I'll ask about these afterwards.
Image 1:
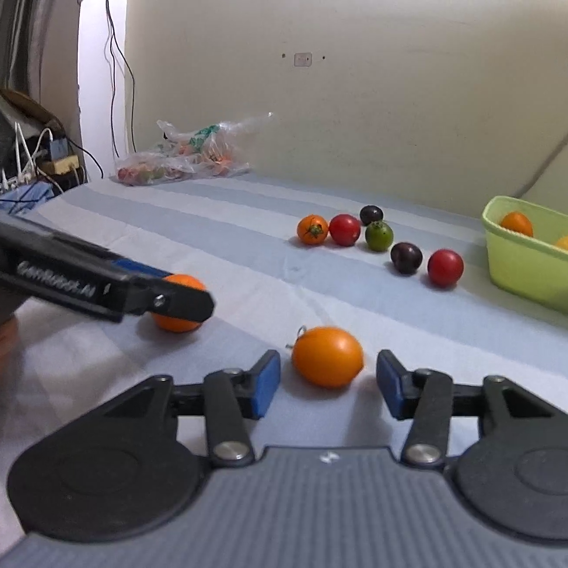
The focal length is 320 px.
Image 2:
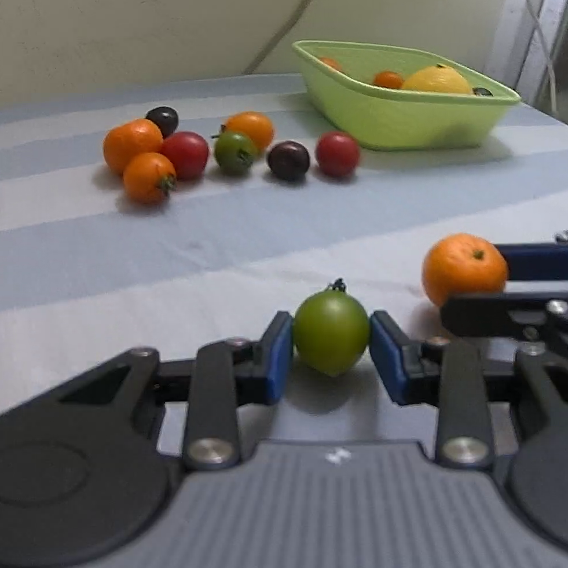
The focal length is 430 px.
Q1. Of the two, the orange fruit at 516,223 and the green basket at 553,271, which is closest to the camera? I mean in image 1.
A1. the green basket

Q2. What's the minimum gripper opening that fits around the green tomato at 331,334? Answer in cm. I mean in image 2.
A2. ~2.9cm

